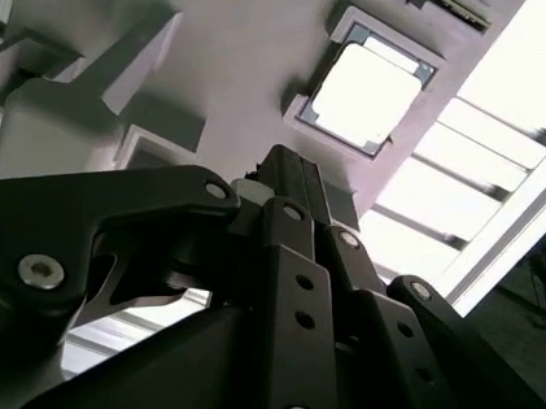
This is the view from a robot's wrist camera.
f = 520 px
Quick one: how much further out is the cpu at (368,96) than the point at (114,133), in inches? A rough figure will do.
5 in
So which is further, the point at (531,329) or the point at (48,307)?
the point at (531,329)
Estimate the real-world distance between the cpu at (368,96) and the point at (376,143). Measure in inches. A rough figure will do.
1 in
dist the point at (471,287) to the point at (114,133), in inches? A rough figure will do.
11 in
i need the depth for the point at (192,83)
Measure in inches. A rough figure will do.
11 in
